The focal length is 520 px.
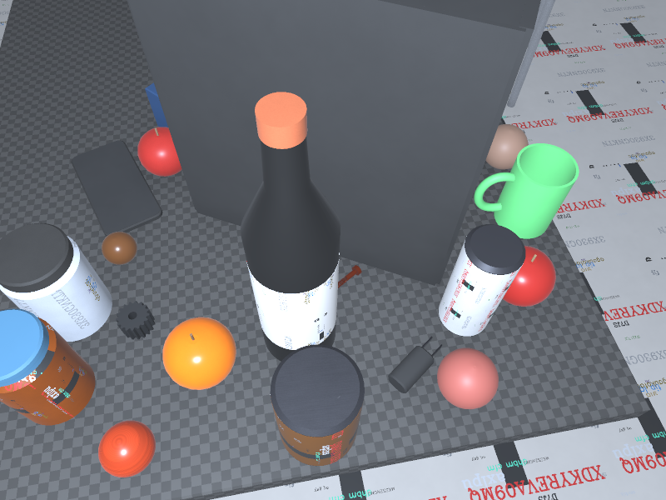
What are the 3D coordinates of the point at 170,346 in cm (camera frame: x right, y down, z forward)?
(-14.9, 8.8, 48.1)

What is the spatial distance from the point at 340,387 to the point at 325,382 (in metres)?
0.012

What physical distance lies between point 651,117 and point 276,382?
198.1cm

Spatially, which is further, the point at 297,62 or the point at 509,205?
the point at 509,205

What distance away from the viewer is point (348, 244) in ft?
1.906

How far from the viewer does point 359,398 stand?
404 mm

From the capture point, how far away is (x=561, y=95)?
6.385 ft

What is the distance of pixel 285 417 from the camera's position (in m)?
0.396

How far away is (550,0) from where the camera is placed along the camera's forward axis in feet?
5.140

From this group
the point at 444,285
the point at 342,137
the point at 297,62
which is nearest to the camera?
the point at 297,62

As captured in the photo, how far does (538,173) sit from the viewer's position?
0.620 meters

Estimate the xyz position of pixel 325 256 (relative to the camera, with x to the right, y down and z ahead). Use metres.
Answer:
(-0.005, 0.005, 0.385)

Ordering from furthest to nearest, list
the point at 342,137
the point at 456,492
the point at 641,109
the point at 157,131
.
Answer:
the point at 641,109
the point at 456,492
the point at 157,131
the point at 342,137

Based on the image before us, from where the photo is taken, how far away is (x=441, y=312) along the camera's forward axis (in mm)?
551

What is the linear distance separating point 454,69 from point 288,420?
280mm

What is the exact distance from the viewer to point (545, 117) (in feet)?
6.159

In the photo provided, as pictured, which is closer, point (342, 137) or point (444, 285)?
point (342, 137)

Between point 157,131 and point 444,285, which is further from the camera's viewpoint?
point 157,131

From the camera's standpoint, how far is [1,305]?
0.565m

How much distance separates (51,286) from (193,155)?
18.6 centimetres

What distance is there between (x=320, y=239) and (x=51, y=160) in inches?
19.05

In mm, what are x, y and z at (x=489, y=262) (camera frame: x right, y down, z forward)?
(133, 11, 446)

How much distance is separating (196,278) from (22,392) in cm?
20.8
